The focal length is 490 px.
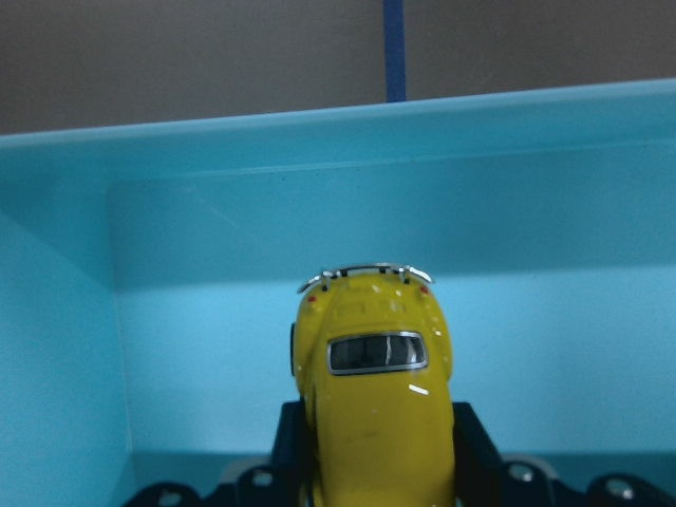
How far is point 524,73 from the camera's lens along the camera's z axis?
242 mm

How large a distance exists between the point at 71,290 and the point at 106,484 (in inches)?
4.38

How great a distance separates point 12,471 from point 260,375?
11.9 centimetres

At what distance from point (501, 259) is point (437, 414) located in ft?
0.454

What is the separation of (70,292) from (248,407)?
0.112 metres

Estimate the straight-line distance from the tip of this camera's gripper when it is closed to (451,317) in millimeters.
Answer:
110

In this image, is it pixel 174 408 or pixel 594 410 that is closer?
pixel 594 410

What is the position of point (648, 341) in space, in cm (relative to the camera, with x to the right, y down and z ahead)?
(15.4, 4.6, 24.6)

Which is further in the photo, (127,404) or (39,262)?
(127,404)

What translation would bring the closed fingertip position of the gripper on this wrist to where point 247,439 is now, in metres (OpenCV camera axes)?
(-0.066, 0.048, 0.118)

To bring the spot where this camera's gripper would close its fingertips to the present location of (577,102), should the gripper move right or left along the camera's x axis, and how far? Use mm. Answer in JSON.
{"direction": "right", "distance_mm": 62}

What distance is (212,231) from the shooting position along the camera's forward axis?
26.6cm

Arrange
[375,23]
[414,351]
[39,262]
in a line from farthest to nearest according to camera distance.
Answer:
[375,23] > [39,262] > [414,351]

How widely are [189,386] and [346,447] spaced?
0.180 metres

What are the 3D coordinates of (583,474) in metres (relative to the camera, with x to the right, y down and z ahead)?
(0.126, 0.119, 0.256)

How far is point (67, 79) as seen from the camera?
27.3cm

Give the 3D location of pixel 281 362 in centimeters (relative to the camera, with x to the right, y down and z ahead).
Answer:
(-3.5, 6.3, 27.1)

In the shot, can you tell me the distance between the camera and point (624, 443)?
0.828 feet

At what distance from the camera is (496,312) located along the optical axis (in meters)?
0.254

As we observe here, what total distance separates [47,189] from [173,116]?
0.074 meters

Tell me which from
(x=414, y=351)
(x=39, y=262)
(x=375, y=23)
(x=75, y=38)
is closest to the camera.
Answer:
(x=414, y=351)

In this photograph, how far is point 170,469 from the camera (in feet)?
0.937

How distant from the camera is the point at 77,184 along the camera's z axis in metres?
0.251

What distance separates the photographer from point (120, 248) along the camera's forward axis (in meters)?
0.273

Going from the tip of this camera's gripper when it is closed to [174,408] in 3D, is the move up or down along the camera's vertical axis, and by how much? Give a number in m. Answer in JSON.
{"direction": "down", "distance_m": 0.031}

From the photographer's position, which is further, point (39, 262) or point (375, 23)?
point (375, 23)

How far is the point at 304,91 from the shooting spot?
257mm
